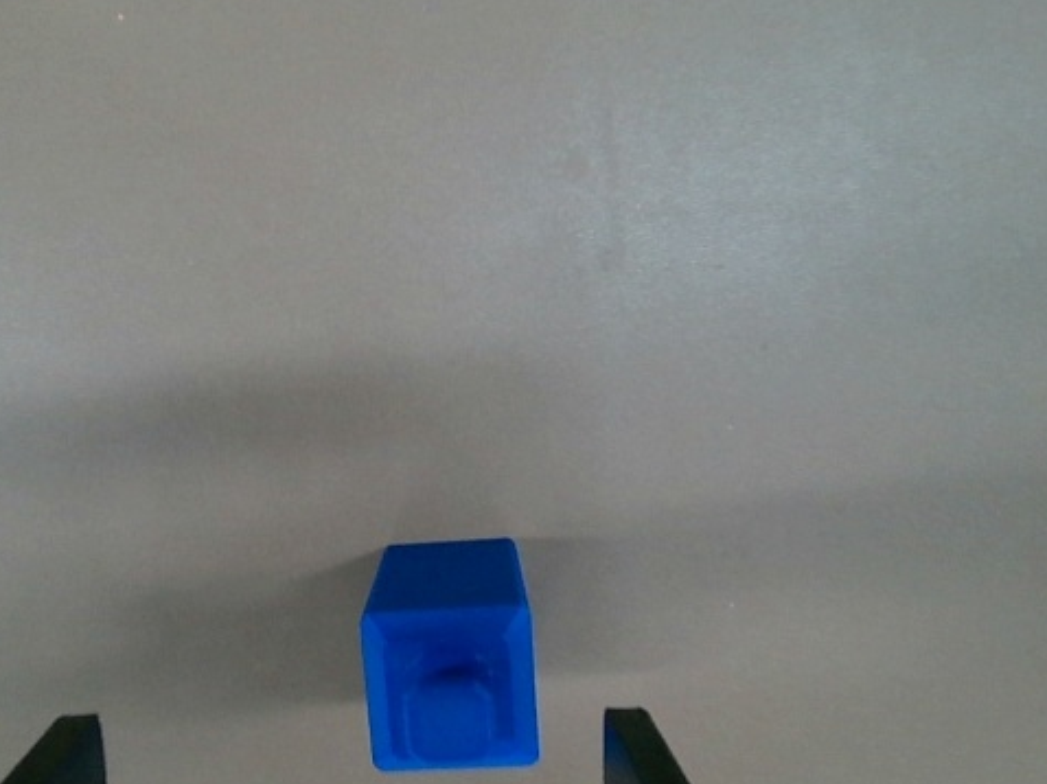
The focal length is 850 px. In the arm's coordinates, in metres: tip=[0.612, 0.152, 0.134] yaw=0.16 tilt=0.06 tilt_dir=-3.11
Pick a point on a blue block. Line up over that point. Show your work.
Blue block: pixel (445, 620)
Going straight down, the gripper lands at: (415, 519)
Offset right in the picture ≈ 0.012 m
Offset up in the picture ≈ -0.011 m
Picture right, in the arm's axes = (cos(yaw), sin(yaw)) = (cos(0.16), sin(0.16)) = (0.987, 0.159)
Picture up, in the arm's axes = (-sin(yaw), cos(yaw)) = (-0.159, 0.987)
Move = offset right * picture right + offset up * picture up = 0.012 * (0.987, 0.159) + (-0.011) * (-0.159, 0.987) = (0.014, -0.009) m
New position = tip + move = (0.612, 0.152) + (0.014, -0.009) = (0.626, 0.143) m
Length of the move = sqrt(0.014^2 + (-0.009)^2) = 0.017 m
Already lined up (within 0.02 m)? 0.017 < 0.02, so yes
